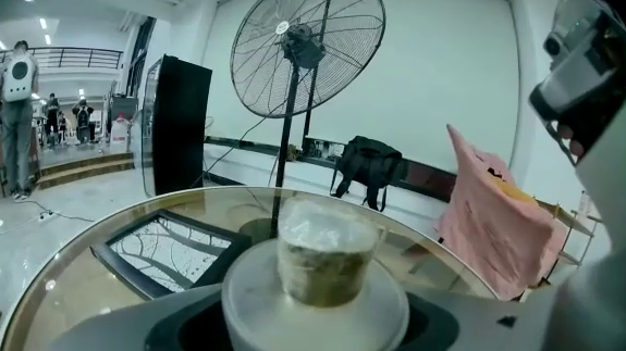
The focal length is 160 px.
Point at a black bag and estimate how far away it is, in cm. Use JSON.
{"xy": [367, 164], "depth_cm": 109.4}
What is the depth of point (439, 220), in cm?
76.4
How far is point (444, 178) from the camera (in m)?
1.113
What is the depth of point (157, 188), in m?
0.937
